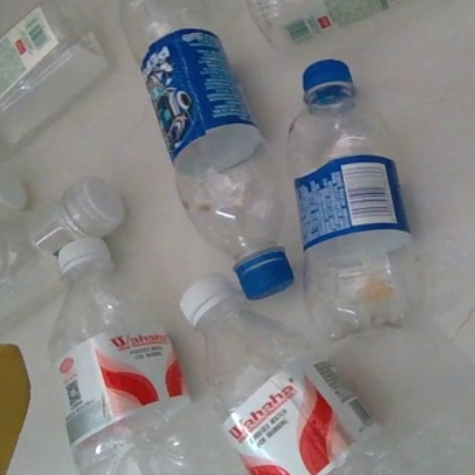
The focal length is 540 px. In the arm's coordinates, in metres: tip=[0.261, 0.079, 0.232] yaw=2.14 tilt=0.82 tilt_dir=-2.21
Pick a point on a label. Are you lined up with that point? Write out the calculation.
Label: at (296, 426)
Where the gripper would land, going straight down: (436, 352)
Gap right in the image ~ -0.058 m
Gap up in the image ~ -0.033 m
Image right, in the arm's axes = (cos(yaw), sin(yaw)) = (cos(2.14), sin(2.14)) = (-0.539, 0.842)
Image up, in the arm's axes = (-sin(yaw), cos(yaw)) = (-0.842, -0.539)
Move = gap right * image right + gap up * image up = -0.058 * (-0.539, 0.842) + (-0.033) * (-0.842, -0.539) = (0.059, -0.031) m
Target = tip + move = (0.261, 0.079) + (0.059, -0.031) = (0.320, 0.048) m
Distance to move = sqrt(0.059**2 + (-0.031)**2) = 0.067 m
Lined up (within 0.02 m)? 0.067 >= 0.02, so no
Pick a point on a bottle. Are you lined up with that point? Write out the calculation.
Bottle: at (226, 181)
Where the gripper would land, going straight down: (436, 352)
Gap right in the image ~ -0.106 m
Gap up in the image ~ 0.094 m
Image right, in the arm's axes = (cos(yaw), sin(yaw)) = (cos(2.14), sin(2.14)) = (-0.539, 0.842)
Image up, in the arm's axes = (-sin(yaw), cos(yaw)) = (-0.842, -0.539)
Move = gap right * image right + gap up * image up = -0.106 * (-0.539, 0.842) + 0.094 * (-0.842, -0.539) = (-0.022, -0.140) m
Target = tip + move = (0.261, 0.079) + (-0.022, -0.140) = (0.239, -0.061) m
Distance to move = sqrt((-0.022)**2 + (-0.140)**2) = 0.142 m
Lined up (within 0.02 m)? 0.142 >= 0.02, so no
